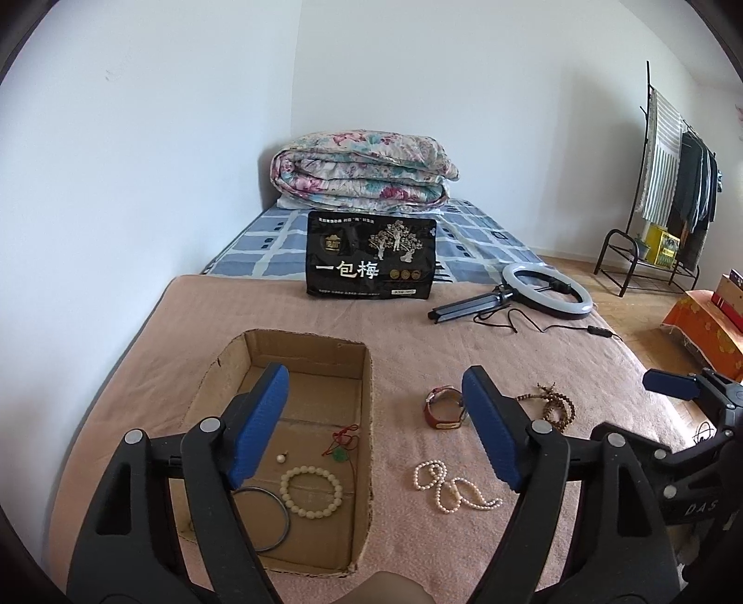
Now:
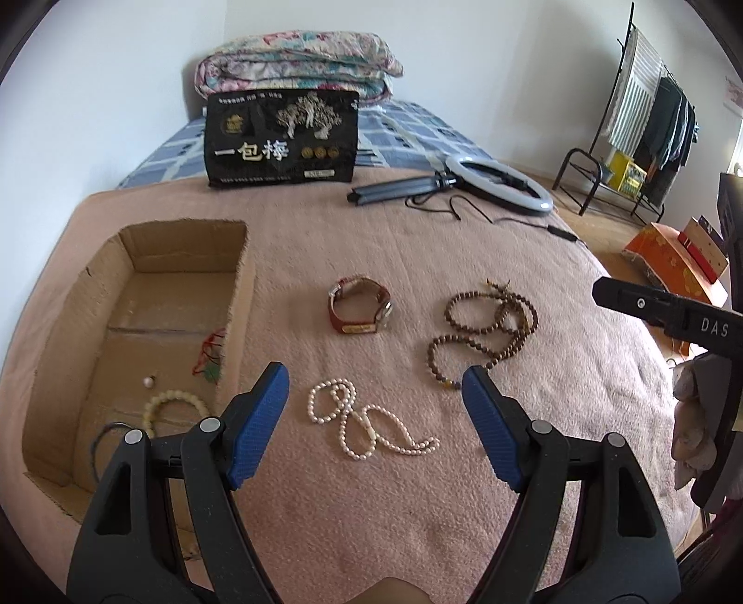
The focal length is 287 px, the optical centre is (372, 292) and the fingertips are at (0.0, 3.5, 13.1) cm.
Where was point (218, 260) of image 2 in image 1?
[334, 368]
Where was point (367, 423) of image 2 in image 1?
[455, 489]
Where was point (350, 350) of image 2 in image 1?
[441, 440]
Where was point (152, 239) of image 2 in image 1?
[276, 343]
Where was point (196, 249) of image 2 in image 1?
[316, 358]
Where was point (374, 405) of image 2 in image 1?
[459, 478]
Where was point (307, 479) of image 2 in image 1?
[412, 527]
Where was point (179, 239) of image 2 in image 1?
[302, 348]
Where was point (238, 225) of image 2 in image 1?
[359, 346]
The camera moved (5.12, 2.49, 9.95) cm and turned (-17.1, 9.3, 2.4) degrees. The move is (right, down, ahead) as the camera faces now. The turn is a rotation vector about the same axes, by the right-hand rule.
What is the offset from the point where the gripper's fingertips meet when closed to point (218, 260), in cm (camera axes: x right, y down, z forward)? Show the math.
Same point in image 1: (334, 368)
Lens distortion: too large to triangulate
Depth by eye: about 25.6 cm
Right of the camera: about -15.5 cm
Down from the camera: about -3.1 cm
Offset = (right, down, depth) - fingertips = (-15.5, -3.1, 25.6) - (0.0, 3.5, 13.1) = (-15.5, -6.6, 12.5) cm
Would closing now pinch that exact spot? no
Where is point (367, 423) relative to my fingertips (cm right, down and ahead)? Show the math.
Same point in image 1: (455, 489)
Lens distortion: too large to triangulate
Depth by eye: about 18.7 cm
Right of the camera: about -0.4 cm
Down from the camera: about 9.3 cm
Offset = (right, down, depth) - fingertips = (-0.4, 9.3, 18.7) - (0.0, 3.5, 13.1) = (-0.4, 5.8, 5.6) cm
Would closing now pinch that exact spot? no
